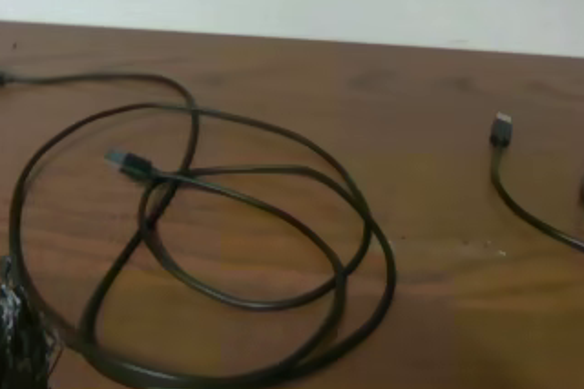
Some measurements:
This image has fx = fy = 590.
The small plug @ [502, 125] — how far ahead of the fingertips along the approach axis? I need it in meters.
That'd be 0.359 m.
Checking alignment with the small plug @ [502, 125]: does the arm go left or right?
I'd say right.
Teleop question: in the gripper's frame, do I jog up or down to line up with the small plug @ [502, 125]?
Move the gripper down.
